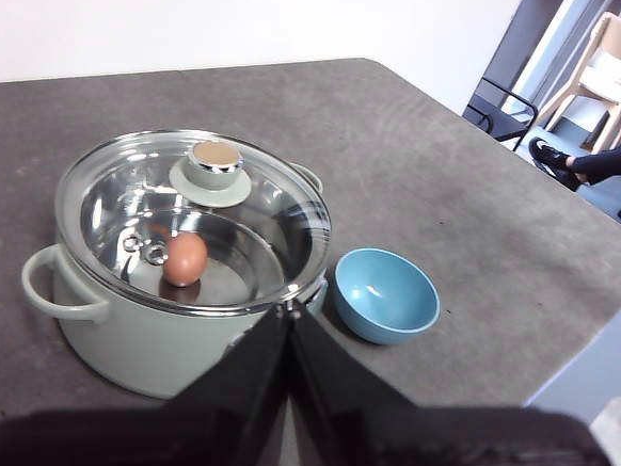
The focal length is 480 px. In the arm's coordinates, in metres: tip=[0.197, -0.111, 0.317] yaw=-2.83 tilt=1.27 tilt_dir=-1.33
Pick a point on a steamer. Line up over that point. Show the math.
Steamer: pixel (153, 334)
Where the gripper would land: below the picture
Error right in the picture ≈ -0.054 m
Error up in the picture ≈ 0.140 m
Picture right, in the arm's axes = (cos(yaw), sin(yaw)) = (cos(-2.83), sin(-2.83)) = (-0.952, -0.307)
Picture up, in the arm's axes = (-sin(yaw), cos(yaw)) = (0.307, -0.952)
Move = error right × picture right + error up × picture up = -0.054 × (-0.952, -0.307) + 0.140 × (0.307, -0.952) = (0.094, -0.117) m
Goal = tip + move = (0.197, -0.111) + (0.094, -0.117) = (0.291, -0.228) m
Distance to move = √(0.094² + (-0.117)²) = 0.150 m
Lined up to begin with (within 0.02 m)? 0.150 ≥ 0.02, so no
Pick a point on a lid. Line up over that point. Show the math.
Lid: pixel (195, 218)
Where the gripper would land: below the picture
Error right in the picture ≈ -0.046 m
Error up in the picture ≈ 0.330 m
Picture right, in the arm's axes = (cos(yaw), sin(yaw)) = (cos(-2.83), sin(-2.83)) = (-0.952, -0.307)
Picture up, in the arm's axes = (-sin(yaw), cos(yaw)) = (0.307, -0.952)
Move = error right × picture right + error up × picture up = -0.046 × (-0.952, -0.307) + 0.330 × (0.307, -0.952) = (0.145, -0.300) m
Goal = tip + move = (0.197, -0.111) + (0.145, -0.300) = (0.342, -0.411) m
Distance to move = √(0.145² + (-0.300)²) = 0.333 m
Lined up to begin with (within 0.02 m)? 0.333 ≥ 0.02, so no
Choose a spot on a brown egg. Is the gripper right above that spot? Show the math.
Brown egg: pixel (185, 258)
Where the gripper would land: below the picture
Error right in the picture ≈ -0.047 m
Error up in the picture ≈ 0.259 m
Picture right, in the arm's axes = (cos(yaw), sin(yaw)) = (cos(-2.83), sin(-2.83)) = (-0.952, -0.307)
Picture up, in the arm's axes = (-sin(yaw), cos(yaw)) = (0.307, -0.952)
Move = error right × picture right + error up × picture up = -0.047 × (-0.952, -0.307) + 0.259 × (0.307, -0.952) = (0.124, -0.232) m
Goal = tip + move = (0.197, -0.111) + (0.124, -0.232) = (0.321, -0.343) m
Distance to move = √(0.124² + (-0.232)²) = 0.263 m
Lined up (within 0.02 m)? 0.263 ≥ 0.02, so no
